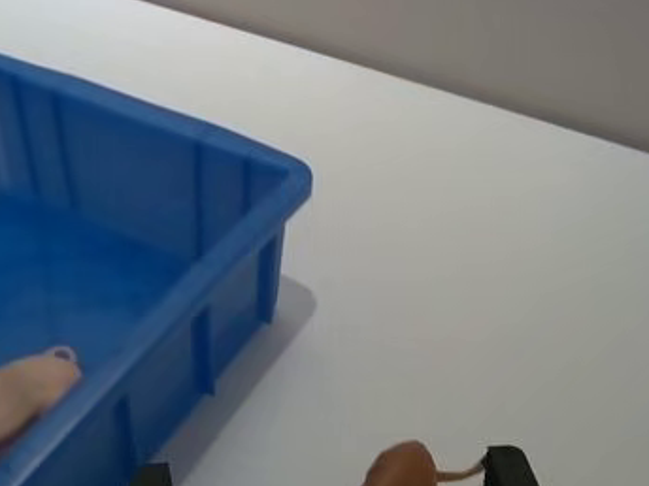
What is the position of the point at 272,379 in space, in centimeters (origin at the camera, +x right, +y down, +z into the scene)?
(-2.1, 5.6, 30.0)

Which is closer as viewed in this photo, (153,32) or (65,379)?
(65,379)

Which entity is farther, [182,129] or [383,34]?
[383,34]

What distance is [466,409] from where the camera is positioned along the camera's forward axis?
0.982 feet

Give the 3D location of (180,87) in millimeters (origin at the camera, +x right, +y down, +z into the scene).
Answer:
(-92, -98, 476)

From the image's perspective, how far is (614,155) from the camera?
18.42 inches

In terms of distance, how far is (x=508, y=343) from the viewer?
33.2cm

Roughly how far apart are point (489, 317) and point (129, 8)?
0.374m

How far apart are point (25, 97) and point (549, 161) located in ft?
0.970

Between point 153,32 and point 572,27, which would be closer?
point 572,27

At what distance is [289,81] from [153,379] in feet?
0.986

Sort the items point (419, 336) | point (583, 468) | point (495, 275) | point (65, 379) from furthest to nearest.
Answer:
point (495, 275) > point (419, 336) > point (583, 468) > point (65, 379)

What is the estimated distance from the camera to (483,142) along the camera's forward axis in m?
0.463

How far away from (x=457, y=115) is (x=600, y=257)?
0.144 meters

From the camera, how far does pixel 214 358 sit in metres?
0.278

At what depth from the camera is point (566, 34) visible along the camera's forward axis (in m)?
0.471

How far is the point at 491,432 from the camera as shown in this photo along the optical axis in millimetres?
292

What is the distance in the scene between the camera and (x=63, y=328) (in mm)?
306

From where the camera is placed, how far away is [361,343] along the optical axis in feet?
1.055

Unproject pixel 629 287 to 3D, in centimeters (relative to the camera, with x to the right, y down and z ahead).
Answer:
(15.1, 2.2, 37.0)

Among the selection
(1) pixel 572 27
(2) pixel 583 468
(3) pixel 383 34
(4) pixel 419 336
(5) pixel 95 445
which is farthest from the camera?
(3) pixel 383 34

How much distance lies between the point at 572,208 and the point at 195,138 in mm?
224

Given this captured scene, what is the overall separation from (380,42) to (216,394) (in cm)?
31.9
